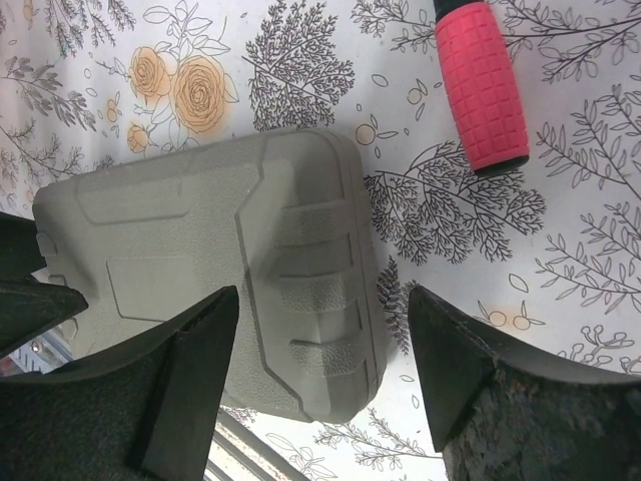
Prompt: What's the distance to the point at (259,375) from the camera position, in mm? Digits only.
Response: 165

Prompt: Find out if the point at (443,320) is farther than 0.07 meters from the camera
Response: Yes

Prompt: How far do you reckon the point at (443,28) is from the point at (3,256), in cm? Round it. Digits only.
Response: 28

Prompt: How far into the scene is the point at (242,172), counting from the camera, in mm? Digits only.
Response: 145

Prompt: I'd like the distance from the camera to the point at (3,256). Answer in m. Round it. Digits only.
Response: 0.24

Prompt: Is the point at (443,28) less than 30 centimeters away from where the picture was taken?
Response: Yes

